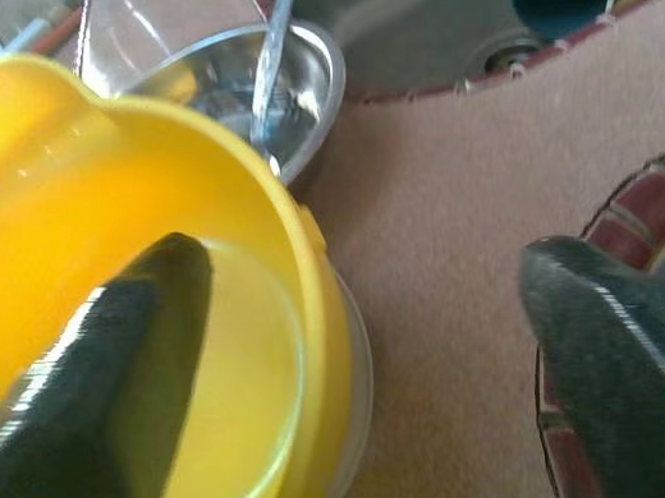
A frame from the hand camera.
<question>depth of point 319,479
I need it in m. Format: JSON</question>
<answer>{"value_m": 0.083}</answer>
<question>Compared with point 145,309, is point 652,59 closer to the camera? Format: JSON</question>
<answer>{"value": false}</answer>
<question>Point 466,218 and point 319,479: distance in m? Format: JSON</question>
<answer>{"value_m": 0.098}</answer>
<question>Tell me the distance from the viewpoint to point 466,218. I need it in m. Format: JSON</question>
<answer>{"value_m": 0.158}</answer>
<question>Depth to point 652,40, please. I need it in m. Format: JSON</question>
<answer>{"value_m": 0.171}</answer>
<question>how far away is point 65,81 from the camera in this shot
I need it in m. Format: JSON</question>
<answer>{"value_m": 0.118}</answer>
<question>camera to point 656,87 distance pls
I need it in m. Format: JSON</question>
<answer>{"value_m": 0.158}</answer>
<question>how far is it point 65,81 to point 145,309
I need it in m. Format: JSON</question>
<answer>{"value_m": 0.077}</answer>
